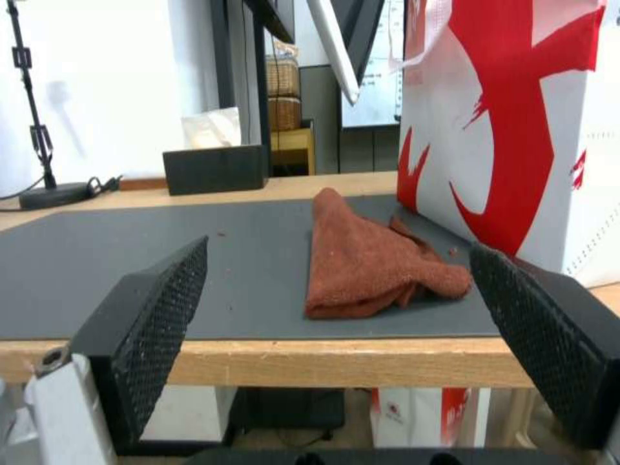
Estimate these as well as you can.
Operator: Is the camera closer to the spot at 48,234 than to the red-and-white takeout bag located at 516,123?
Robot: No
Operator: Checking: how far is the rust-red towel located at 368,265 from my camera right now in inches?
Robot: 10.0in
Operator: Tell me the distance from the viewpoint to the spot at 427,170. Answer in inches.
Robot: 16.3in
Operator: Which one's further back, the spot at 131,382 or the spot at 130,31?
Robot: The spot at 130,31
